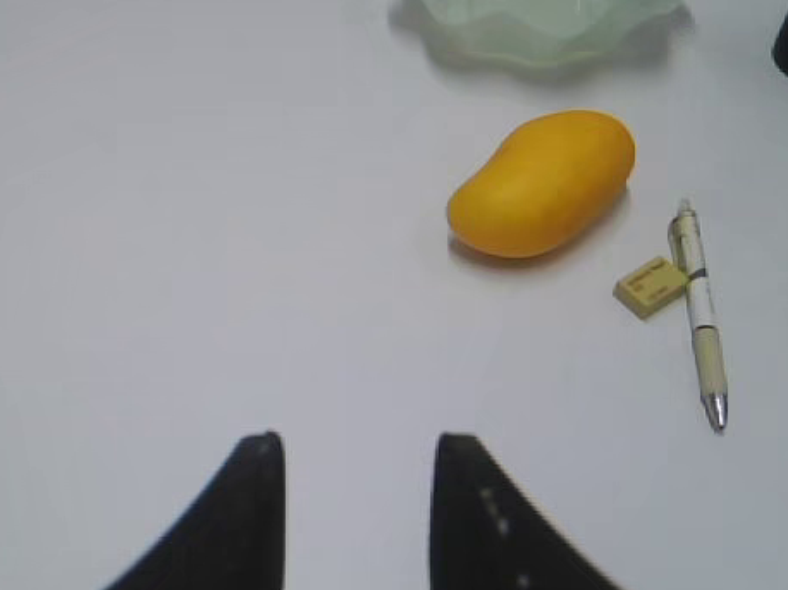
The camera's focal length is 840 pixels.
Input: Say the eraser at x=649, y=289 is blown leftward. Does it drift toward the middle or the edge of the image?
Output: The middle
Input: Is the mango more or less of a hazard to an arm working on the left side of the view than to one on the right?
Output: Less
Input: When resizing the outline of the eraser to match the mango, would a scale factor below 1 be an error?
Output: Yes
Input: If both sat the same distance from one lamp, which of the eraser or the mango would cast the smaller shadow?
Output: The eraser
Input: Treating the image as a 2D array with row 0 at the bottom, is the eraser in a lower-numbered row than the mango?
Output: Yes
